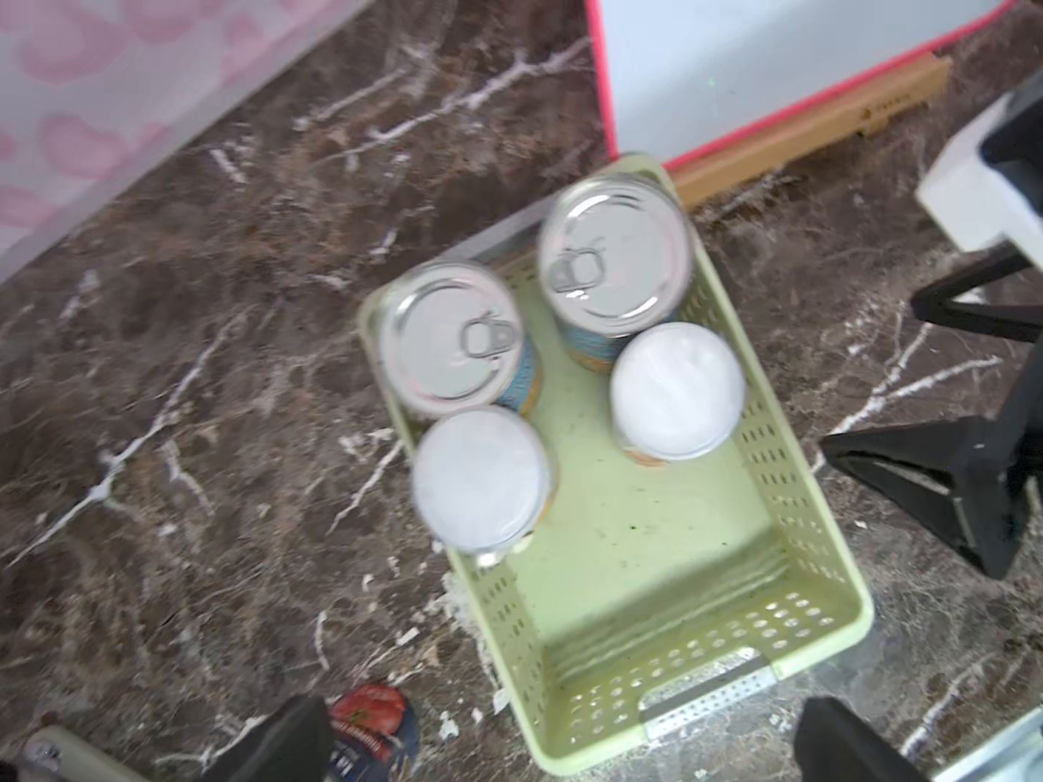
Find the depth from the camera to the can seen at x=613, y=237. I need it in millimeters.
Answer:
268 millimeters.
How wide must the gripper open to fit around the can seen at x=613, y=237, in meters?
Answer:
0.084 meters.
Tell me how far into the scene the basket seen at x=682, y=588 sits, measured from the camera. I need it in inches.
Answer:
14.3 inches.
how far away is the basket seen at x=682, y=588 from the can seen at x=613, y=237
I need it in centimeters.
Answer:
23.3 centimeters.
